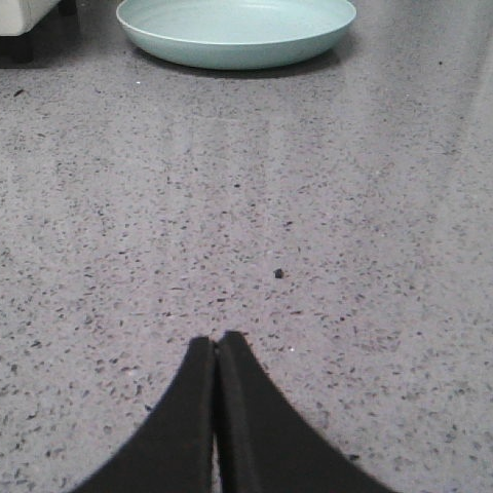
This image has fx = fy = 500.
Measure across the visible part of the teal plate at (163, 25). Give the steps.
Physical size: about 16.5 cm
Opposite edges: (127, 34), (342, 34)
Size in the image = 342 - 127 = 215 px
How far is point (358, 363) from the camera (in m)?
0.166
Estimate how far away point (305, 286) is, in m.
0.195
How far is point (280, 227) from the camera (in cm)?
22.6
